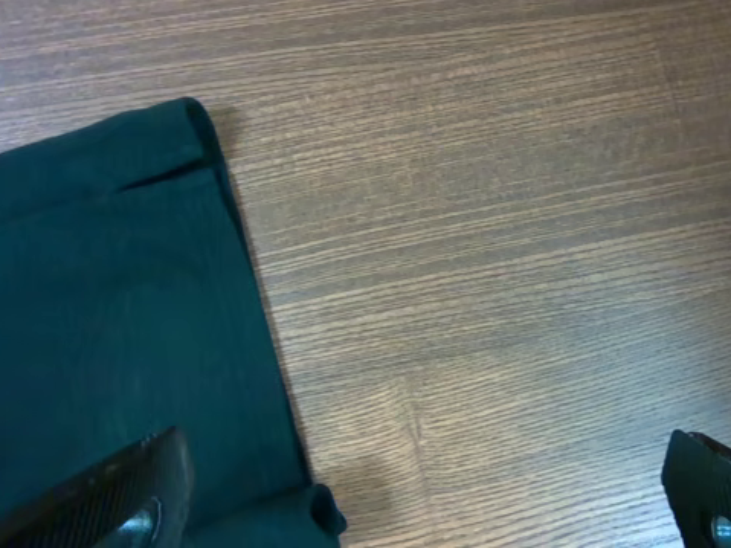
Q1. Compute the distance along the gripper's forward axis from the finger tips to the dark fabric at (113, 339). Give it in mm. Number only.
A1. 118

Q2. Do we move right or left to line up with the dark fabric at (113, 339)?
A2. left

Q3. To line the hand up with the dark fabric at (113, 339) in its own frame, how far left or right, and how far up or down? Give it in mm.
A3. left 149 / down 50

